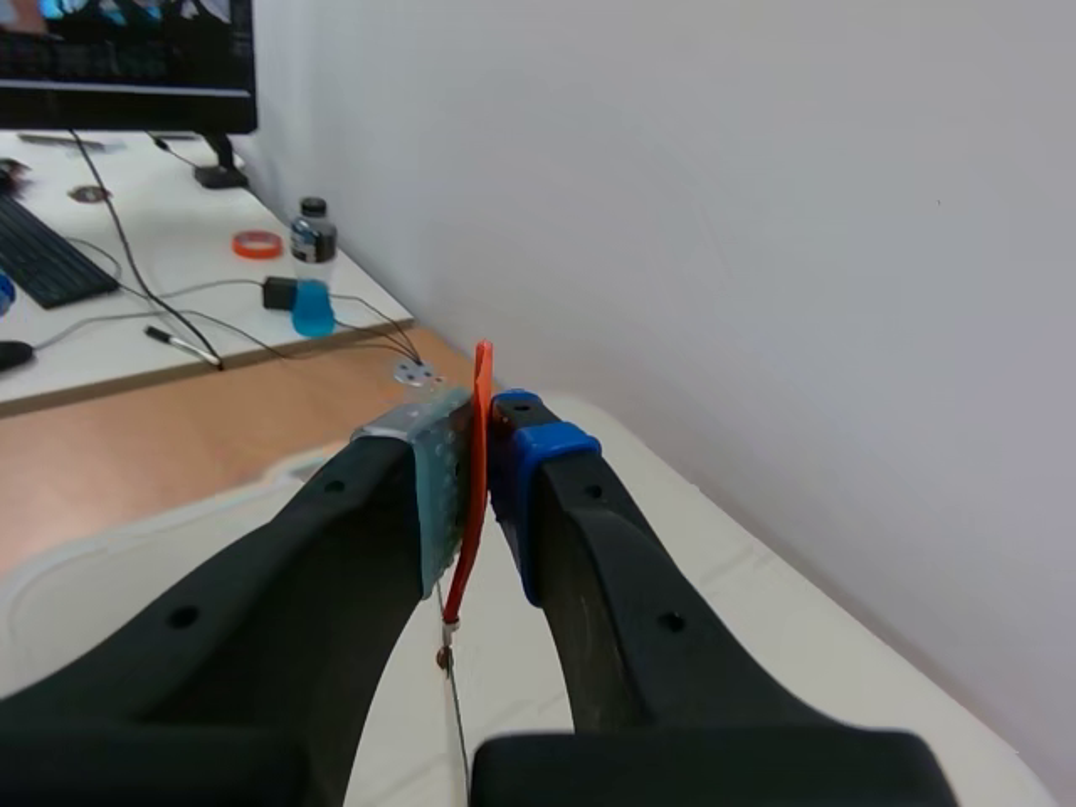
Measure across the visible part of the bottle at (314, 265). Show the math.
Physical size ~ 22.4 cm
Opposite edges: (314, 197), (314, 337)
Size in pixels = 337 - 197 = 140 px
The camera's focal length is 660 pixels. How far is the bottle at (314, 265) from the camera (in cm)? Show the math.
Distance from the camera = focal length * physical size / size in pixels = 660 * 22.4 / 140 = 105.6 cm
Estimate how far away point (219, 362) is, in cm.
97.0
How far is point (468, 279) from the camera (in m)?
1.038
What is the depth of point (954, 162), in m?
0.516
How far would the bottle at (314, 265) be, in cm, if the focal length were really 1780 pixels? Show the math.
Distance from the camera = focal length * physical size / size in pixels = 1780 * 22.4 / 140 = 284.8 cm
